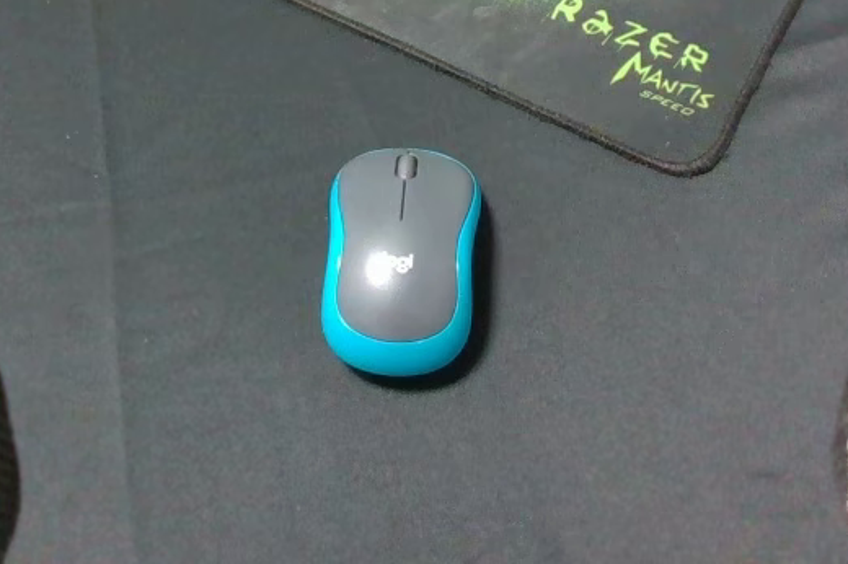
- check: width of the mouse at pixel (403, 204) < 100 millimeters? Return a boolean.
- True
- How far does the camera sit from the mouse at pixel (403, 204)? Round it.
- About 35 centimeters.
